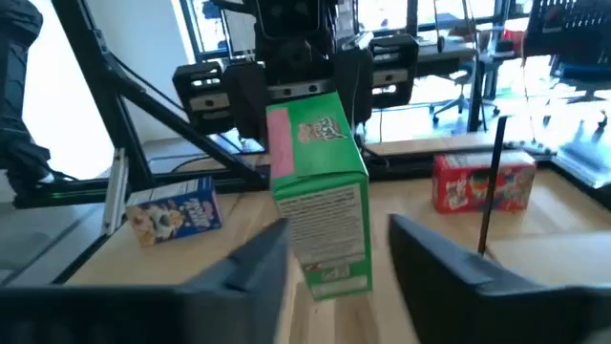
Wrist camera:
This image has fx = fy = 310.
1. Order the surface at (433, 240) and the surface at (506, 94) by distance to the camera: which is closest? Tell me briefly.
Closer: the surface at (433, 240)
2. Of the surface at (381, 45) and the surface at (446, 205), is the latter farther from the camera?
yes
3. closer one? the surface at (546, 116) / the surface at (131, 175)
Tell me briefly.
Pretty sure it's the surface at (131, 175).
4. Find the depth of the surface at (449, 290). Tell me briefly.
Maybe 66 mm.
